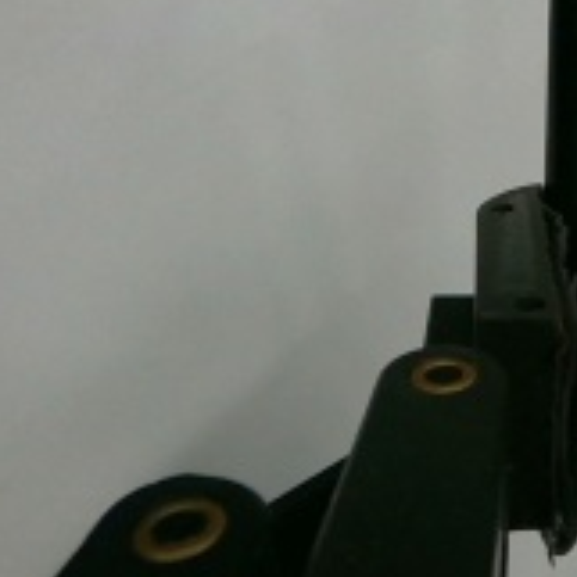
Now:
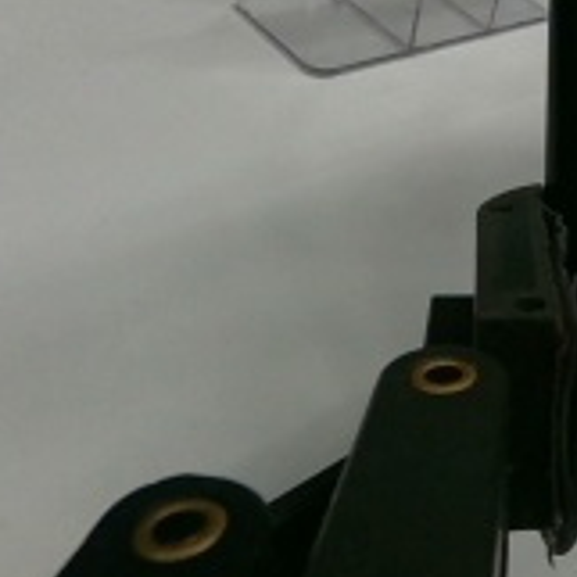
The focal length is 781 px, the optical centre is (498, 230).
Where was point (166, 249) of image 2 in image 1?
[76, 197]
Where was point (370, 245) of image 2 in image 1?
[277, 156]
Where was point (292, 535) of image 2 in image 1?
on the gripper
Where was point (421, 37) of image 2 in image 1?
out of view
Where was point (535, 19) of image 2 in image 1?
out of view
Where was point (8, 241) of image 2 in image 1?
out of view
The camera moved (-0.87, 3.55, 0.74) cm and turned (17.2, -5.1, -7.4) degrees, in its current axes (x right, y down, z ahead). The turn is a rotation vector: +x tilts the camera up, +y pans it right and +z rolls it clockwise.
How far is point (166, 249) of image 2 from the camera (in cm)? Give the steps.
Same point in image 1: (76, 197)
Lens distortion: small
With the camera's turn undone = (76, 197) rotated by (-17.2, 5.1, 7.4) degrees = (146, 382)
Parallax in y = 382 − 249 = 133 px
Pixels from centre = 382 − 230 = 152 px
Depth = (focal length × move down − pixels from centre × move ahead) ÷ parallax = (781 × 3.55 − 152 × 0.74) ÷ 133 = (2772.55 − 112.48) ÷ 133 = 2660.07 ÷ 133 = 20.0 cm
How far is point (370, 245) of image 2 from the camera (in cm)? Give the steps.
Same point in image 1: (277, 156)
Lens distortion: small
With the camera's turn undone = (277, 156) rotated by (-17.2, 5.1, 7.4) degrees = (345, 368)
Parallax in y = 368 − 245 = 123 px
Pixels from centre = 368 − 230 = 138 px
Depth = (focal length × move down − pixels from centre × move ahead) ÷ parallax = (781 × 3.55 − 138 × 0.74) ÷ 123 = (2772.55 − 102.12) ÷ 123 = 2670.43 ÷ 123 = 21.7 cm
